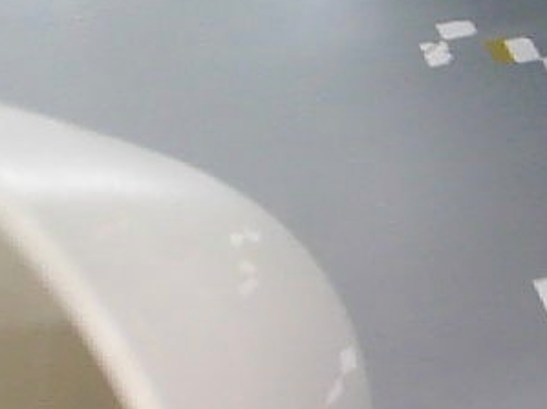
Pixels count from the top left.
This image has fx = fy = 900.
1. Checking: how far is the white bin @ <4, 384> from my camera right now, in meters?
~0.187m.
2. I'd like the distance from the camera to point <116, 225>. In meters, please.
~0.099m.
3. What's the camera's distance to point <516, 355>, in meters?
~1.199m.
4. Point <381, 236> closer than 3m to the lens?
Yes.
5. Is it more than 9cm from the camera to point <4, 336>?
Yes.
